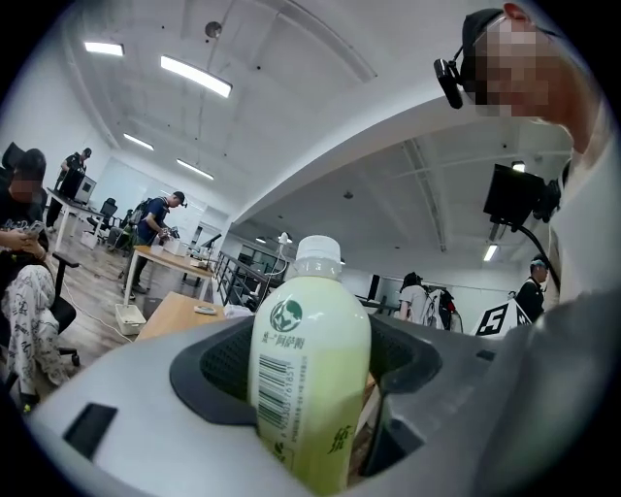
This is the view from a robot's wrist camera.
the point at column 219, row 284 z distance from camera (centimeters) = 305.0
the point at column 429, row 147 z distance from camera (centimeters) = 158.8
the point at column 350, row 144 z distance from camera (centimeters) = 97.7
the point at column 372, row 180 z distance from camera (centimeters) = 278.3
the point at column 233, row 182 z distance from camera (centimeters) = 494.8
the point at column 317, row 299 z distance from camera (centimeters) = 6.5
